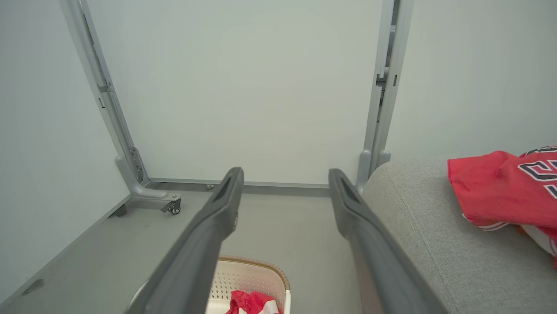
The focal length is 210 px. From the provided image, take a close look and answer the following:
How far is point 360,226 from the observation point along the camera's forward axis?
0.249 feet

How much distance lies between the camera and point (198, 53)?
0.681 meters

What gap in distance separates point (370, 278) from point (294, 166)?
2.499 ft

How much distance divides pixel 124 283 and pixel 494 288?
792 millimetres

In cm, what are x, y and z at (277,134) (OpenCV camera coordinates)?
(-0.3, -8.0, 77.2)

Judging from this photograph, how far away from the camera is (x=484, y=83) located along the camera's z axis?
606 millimetres

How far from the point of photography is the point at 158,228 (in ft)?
2.514

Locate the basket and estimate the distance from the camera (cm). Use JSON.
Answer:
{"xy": [248, 274], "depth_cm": 47.9}

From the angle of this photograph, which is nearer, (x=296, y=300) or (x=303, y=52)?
(x=296, y=300)

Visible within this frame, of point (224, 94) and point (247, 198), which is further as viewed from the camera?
point (247, 198)

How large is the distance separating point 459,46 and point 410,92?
169 mm

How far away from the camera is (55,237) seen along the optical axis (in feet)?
1.871

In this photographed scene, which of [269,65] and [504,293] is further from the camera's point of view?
[269,65]

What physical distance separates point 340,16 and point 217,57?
389 mm

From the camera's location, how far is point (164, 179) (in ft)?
3.067

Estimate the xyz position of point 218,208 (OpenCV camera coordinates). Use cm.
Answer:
(-2.4, 2.1, 8.6)

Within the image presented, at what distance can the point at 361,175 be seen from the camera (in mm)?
785

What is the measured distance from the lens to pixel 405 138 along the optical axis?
0.713m
